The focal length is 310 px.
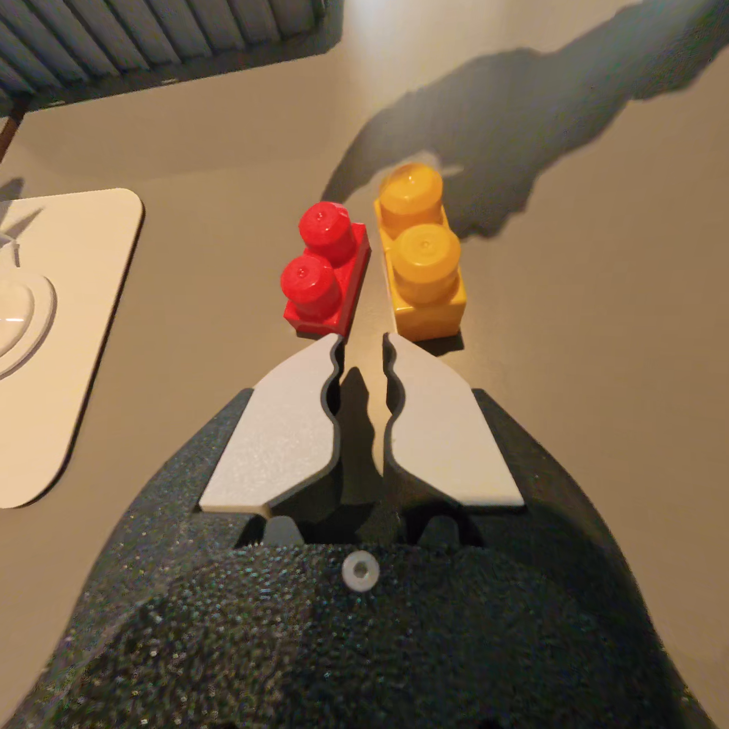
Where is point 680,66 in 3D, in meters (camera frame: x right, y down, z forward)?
(0.196, -0.185, 0.190)

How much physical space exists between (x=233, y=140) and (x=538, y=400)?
282mm

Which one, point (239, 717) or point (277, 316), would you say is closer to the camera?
point (239, 717)

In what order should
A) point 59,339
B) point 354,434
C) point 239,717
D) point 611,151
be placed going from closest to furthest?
point 239,717, point 354,434, point 611,151, point 59,339

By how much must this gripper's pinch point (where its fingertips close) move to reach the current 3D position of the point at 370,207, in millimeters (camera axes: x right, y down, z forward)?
(5, -94, 45)

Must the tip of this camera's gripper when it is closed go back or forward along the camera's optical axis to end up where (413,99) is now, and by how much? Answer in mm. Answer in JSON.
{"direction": "forward", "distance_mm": 67}

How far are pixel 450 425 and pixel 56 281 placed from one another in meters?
0.29

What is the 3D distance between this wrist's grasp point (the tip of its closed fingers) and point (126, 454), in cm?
14.8

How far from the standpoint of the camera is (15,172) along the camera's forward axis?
272 millimetres

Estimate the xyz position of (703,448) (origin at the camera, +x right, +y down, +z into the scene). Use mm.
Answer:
(145, 36, 131)

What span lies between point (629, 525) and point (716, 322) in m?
0.10

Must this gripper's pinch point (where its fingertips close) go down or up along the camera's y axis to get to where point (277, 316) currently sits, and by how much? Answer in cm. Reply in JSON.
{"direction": "up", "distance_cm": 2.2}

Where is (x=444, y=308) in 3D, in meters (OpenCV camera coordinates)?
(0.034, -0.024, 0.130)

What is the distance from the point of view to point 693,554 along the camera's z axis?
0.12 meters

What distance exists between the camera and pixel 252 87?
0.25 meters

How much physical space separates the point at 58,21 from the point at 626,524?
0.52 metres

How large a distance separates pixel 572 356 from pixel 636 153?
133 millimetres

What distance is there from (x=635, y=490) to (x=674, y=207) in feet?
0.49

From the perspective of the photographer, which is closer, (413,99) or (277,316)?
(277,316)

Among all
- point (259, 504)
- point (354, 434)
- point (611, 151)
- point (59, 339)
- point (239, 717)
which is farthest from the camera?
point (59, 339)

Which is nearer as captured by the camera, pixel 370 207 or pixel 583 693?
pixel 583 693

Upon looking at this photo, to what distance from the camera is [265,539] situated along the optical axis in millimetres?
54

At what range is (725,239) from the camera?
155 mm

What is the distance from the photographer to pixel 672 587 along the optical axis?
0.390 ft

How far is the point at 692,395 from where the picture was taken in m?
0.14

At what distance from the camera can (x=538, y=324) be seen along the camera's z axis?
158 mm

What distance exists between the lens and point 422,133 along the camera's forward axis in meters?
0.21
